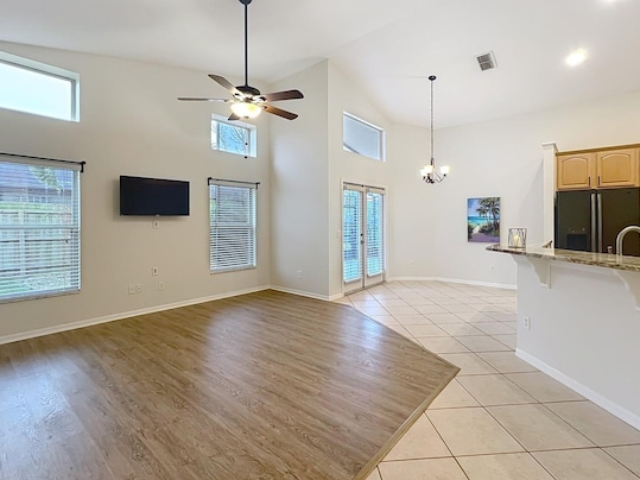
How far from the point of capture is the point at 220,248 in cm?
567

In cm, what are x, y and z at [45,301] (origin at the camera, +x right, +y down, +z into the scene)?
(-341, 75, 401)

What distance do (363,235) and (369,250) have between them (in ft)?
1.31

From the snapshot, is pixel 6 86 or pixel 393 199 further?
pixel 393 199

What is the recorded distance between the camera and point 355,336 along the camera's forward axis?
12.3ft

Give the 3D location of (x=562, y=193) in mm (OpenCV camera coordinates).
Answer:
(4002, -782, 4888)

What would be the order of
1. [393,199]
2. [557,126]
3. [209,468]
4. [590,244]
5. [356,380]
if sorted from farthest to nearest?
[393,199] > [557,126] > [590,244] > [356,380] > [209,468]

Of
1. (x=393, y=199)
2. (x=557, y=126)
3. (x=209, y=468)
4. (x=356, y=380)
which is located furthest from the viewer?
(x=393, y=199)

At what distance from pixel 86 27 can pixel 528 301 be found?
224 inches

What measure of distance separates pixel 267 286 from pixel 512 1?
5817mm

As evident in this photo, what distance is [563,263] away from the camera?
2.59 metres

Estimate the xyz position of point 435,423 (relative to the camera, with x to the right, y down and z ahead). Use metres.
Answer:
(0.79, 1.24, 2.12)

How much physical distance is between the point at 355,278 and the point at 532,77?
14.9 ft

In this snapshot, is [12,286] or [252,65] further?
[252,65]

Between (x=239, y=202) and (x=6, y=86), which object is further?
(x=239, y=202)

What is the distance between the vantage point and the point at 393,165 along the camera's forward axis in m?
7.09

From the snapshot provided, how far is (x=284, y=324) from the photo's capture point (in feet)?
13.8

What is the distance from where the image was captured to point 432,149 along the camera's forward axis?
6954 millimetres

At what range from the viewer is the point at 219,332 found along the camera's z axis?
3988 millimetres

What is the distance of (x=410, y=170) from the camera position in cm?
707

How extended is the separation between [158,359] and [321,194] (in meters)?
3.39

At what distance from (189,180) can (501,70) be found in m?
5.37

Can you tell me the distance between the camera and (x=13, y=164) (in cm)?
375
